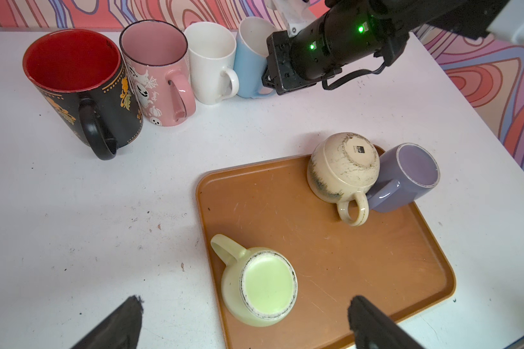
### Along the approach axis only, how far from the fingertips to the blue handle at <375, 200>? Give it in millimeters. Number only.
221

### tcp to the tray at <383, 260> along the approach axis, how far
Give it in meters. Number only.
0.197

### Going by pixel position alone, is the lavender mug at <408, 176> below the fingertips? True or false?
false

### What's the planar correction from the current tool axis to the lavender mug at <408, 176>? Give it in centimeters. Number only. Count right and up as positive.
[+23.8, -3.8]

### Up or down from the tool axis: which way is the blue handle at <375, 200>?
down

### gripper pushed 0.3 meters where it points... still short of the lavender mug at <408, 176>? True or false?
false

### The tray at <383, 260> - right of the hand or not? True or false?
true

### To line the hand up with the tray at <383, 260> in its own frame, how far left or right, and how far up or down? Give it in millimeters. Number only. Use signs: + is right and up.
[+223, -164]

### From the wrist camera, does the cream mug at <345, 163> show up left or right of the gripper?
right

